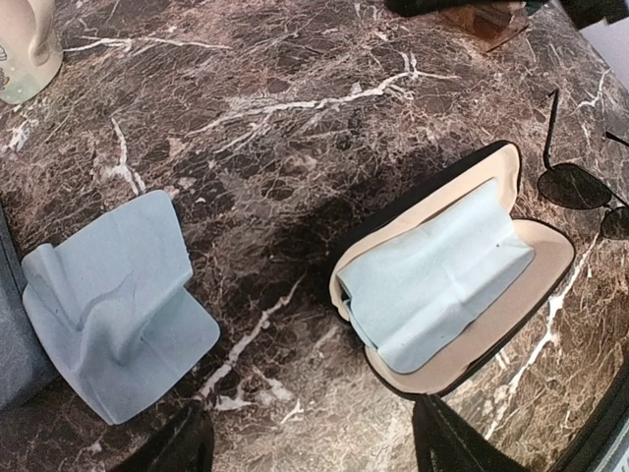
| distance camera to the loose light-blue cloth at pixel <118, 315> | 16.5 cm |
| point <327, 59> ↔ point <154, 193> distance | 16.5 cm |
| farthest of point <327, 59> and point <156, 268> | point <327, 59> |
| far object point <154, 193> vs point <346, 48> | point <346, 48> |
| range to point <117, 69> | 22.2 cm |
